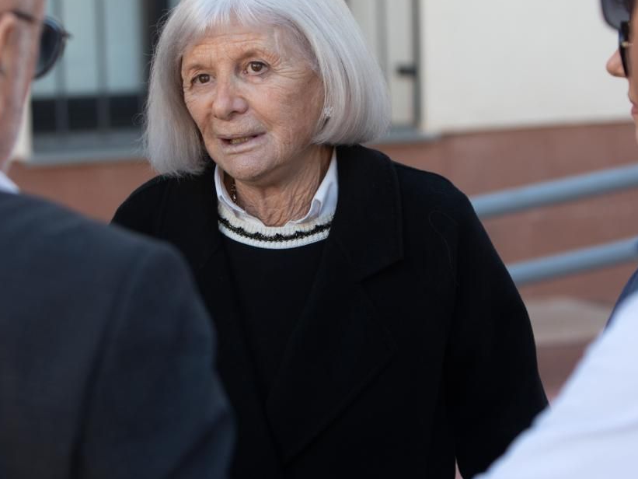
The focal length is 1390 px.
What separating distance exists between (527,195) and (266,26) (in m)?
2.10

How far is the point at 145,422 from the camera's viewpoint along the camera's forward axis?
4.49ft

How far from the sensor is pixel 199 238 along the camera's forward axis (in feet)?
9.33

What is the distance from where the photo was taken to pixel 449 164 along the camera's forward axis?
22.7ft

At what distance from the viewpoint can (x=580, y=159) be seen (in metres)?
7.07

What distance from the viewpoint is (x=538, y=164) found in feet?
23.1

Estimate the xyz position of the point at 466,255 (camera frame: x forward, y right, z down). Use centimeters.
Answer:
(282, 30, 3)

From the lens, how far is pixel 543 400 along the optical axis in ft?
9.28

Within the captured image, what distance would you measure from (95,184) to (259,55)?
3725 mm

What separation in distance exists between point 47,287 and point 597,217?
599 centimetres

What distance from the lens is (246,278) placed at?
111 inches

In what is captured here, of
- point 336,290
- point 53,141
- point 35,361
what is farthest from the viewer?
point 53,141

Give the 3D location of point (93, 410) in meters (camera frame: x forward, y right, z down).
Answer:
(1.35, -0.22, 0.17)

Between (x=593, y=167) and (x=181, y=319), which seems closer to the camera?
(x=181, y=319)

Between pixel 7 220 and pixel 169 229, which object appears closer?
pixel 7 220

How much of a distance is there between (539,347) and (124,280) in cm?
494

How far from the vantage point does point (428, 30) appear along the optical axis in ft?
22.6

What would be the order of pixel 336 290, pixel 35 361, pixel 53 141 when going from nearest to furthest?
1. pixel 35 361
2. pixel 336 290
3. pixel 53 141

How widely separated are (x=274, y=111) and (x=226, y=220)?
0.83 ft

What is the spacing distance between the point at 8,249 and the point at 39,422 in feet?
0.58

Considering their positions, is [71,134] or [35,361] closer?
[35,361]

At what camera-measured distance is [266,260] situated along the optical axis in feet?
9.32

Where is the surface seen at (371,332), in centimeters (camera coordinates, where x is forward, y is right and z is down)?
(272, 10, 18)
